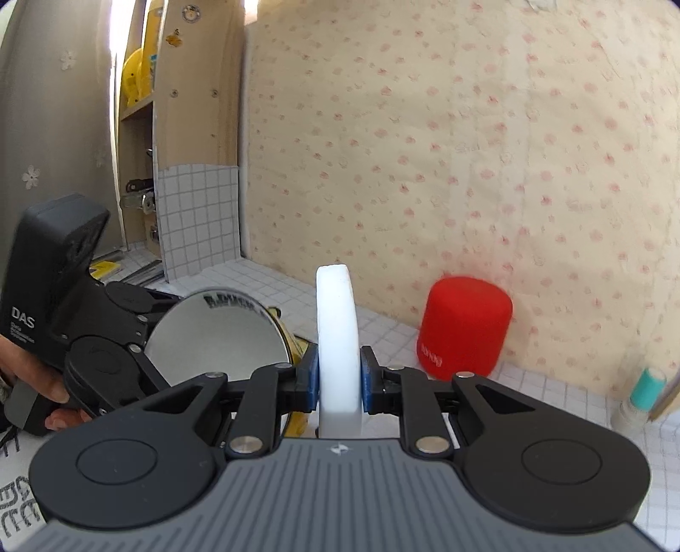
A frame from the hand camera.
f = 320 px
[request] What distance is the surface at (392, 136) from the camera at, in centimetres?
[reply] 28.3cm
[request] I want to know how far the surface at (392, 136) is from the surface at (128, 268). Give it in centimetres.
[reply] 44.1cm
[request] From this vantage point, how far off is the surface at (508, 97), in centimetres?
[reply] 20.3cm
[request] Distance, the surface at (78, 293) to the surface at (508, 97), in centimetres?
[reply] 34.7cm
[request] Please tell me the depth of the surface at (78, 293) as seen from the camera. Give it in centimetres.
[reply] 15.0cm
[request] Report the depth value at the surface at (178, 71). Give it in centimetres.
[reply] 30.6cm
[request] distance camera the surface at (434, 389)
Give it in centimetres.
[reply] 8.9cm
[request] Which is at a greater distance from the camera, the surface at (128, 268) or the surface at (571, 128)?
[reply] the surface at (128, 268)
